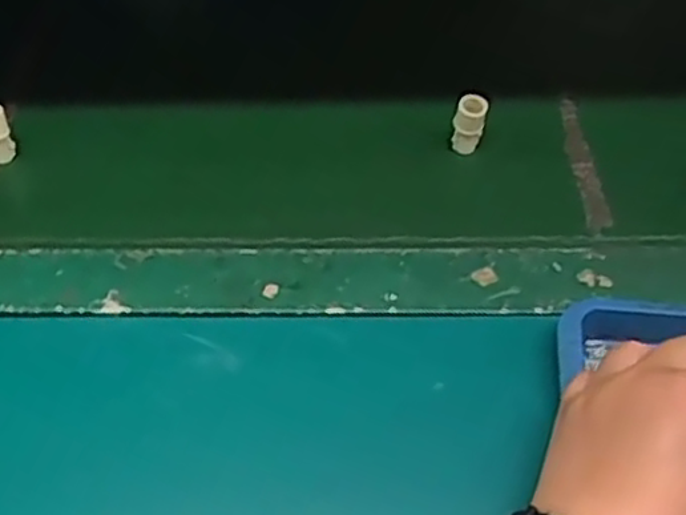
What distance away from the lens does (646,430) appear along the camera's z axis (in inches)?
14.10

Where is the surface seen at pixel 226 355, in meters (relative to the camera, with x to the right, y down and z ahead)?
(-0.066, 0.056, 0.487)

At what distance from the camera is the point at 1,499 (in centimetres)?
44.0

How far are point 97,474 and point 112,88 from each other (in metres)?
0.538

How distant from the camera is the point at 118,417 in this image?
465mm

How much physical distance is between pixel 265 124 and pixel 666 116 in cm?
28.9

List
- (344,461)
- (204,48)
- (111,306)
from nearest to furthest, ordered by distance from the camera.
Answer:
1. (344,461)
2. (111,306)
3. (204,48)

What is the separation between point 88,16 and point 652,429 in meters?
0.669

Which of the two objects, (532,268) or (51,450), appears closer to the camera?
(51,450)

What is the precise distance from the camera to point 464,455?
0.453 meters

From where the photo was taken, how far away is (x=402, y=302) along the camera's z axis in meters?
0.509

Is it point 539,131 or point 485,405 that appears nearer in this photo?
point 485,405

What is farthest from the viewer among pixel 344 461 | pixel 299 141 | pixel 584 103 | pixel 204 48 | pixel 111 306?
pixel 204 48

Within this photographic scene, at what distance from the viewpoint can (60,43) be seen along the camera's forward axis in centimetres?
85.4

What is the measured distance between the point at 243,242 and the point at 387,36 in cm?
27.9

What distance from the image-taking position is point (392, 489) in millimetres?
441

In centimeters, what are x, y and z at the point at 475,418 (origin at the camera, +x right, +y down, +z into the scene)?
(7.0, 8.6, 46.5)

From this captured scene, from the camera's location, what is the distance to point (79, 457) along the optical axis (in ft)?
1.482

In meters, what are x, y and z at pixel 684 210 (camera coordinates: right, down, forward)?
(0.219, -0.030, 0.567)

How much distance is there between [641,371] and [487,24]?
1.292ft

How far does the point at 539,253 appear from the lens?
1.758ft

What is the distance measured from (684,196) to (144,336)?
358 millimetres
